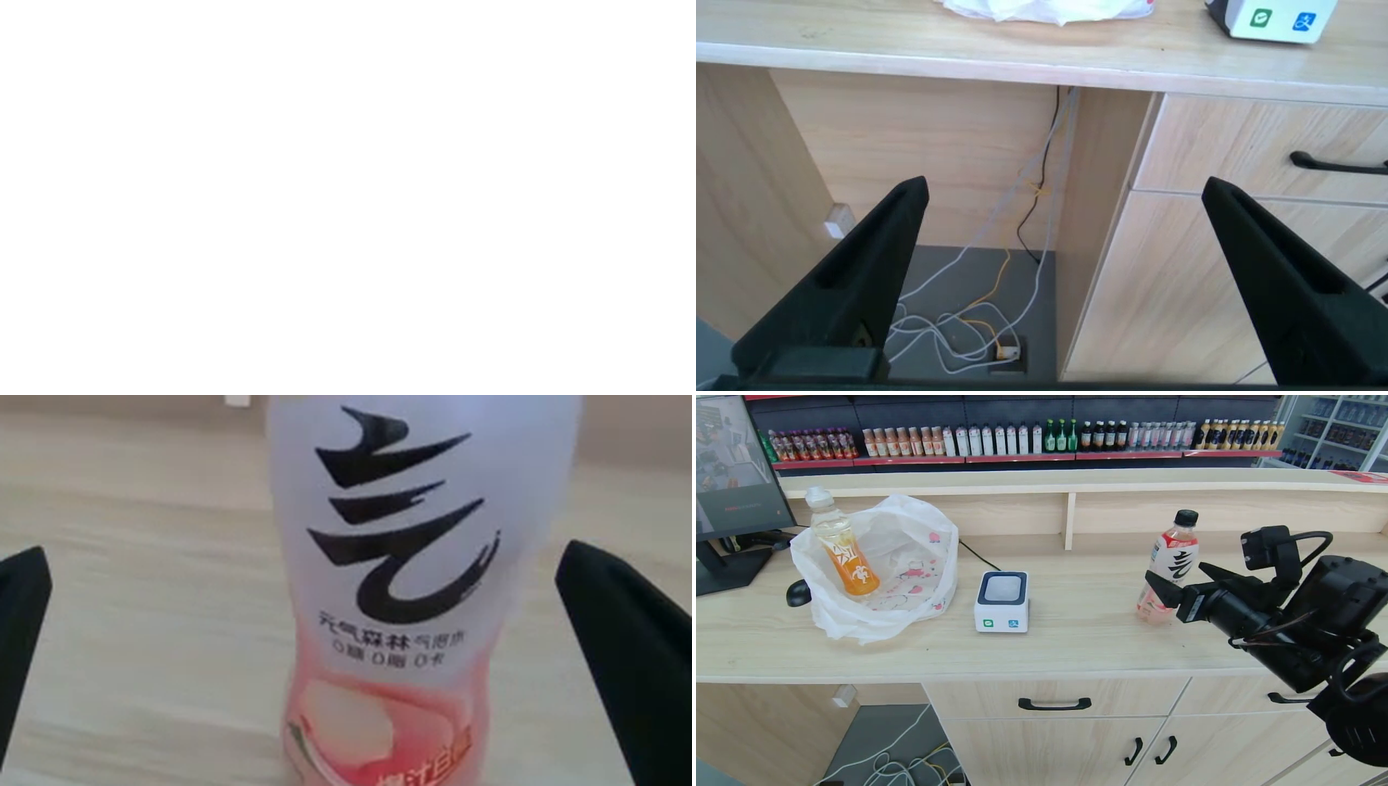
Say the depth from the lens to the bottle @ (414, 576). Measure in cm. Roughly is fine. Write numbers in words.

fourteen centimetres

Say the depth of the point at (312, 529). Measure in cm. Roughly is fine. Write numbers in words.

fourteen centimetres

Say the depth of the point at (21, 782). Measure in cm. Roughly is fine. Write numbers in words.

twenty-four centimetres

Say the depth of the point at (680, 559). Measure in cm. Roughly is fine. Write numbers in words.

thirty-four centimetres

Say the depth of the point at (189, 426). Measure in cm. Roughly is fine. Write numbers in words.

forty-four centimetres

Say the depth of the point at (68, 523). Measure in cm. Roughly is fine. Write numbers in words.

thirty-six centimetres

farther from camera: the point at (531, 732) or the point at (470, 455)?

the point at (531, 732)

